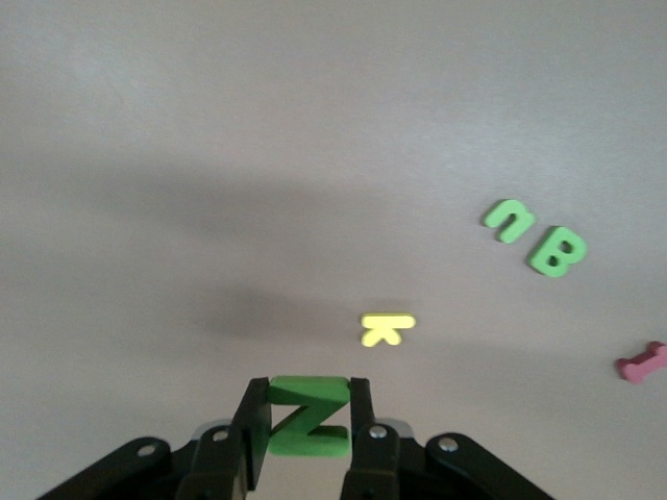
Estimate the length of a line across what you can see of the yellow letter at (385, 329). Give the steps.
Real size ≈ 2.9 cm
Endpoints: (364, 329), (406, 329)
Apparent size = 406 − 364 = 42 px
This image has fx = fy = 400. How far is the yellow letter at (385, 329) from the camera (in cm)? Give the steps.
Depth = focal length × real size ÷ apparent size = 400 × 2.9 ÷ 42 = 27.6 cm
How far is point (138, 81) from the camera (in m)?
0.26
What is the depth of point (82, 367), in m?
0.30
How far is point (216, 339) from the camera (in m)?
0.29
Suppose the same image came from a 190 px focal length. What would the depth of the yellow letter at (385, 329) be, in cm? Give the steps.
Depth = focal length × real size ÷ apparent size = 190 × 2.9 ÷ 42 = 13.1 cm
